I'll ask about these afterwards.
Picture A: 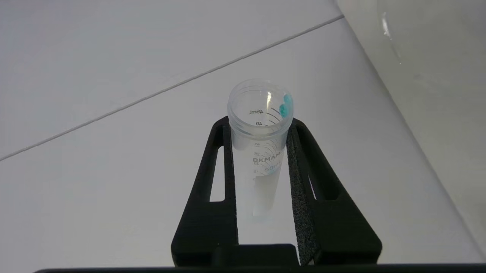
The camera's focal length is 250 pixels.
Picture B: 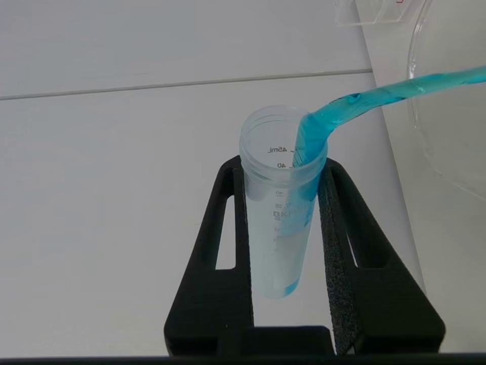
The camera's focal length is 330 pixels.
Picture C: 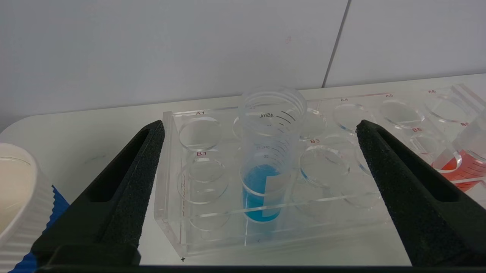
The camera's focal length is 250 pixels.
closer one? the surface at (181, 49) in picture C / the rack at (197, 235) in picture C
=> Of the surface at (181, 49) in picture C and the rack at (197, 235) in picture C, the shallower in depth is the rack at (197, 235) in picture C.
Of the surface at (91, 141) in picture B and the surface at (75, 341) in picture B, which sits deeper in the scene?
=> When the surface at (91, 141) in picture B and the surface at (75, 341) in picture B are compared by camera distance, the farther is the surface at (91, 141) in picture B.
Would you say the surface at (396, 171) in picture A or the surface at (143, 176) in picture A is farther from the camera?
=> Given the surface at (396, 171) in picture A and the surface at (143, 176) in picture A, the farther one from the lens is the surface at (143, 176) in picture A.
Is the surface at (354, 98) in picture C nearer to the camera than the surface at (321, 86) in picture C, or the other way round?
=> Looking at the surface at (321, 86) in picture C and the surface at (354, 98) in picture C, what sits nearer the lens is the surface at (354, 98) in picture C.
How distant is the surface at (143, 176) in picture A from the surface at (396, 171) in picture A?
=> The surface at (396, 171) in picture A and the surface at (143, 176) in picture A are 14.8 in apart.
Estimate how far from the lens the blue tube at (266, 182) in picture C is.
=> Looking through the camera, the blue tube at (266, 182) in picture C is about 5.3 in away.
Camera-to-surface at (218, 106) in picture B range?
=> The distance between the camera and the surface at (218, 106) in picture B comes out to 15.9 in.
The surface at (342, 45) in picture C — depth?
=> From the lens, the surface at (342, 45) in picture C is about 10.8 in away.
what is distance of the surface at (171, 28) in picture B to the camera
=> The surface at (171, 28) in picture B has a depth from the camera of 17.0 in.
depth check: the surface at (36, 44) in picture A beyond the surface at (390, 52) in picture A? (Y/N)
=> Y
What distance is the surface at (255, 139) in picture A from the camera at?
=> From where the picture was taken, the surface at (255, 139) in picture A is about 4.5 in away.
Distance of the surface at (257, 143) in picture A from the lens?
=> From the lens, the surface at (257, 143) in picture A is about 4.6 in away.
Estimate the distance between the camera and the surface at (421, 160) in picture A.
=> In camera coordinates, the surface at (421, 160) in picture A has a depth of 13.0 in.
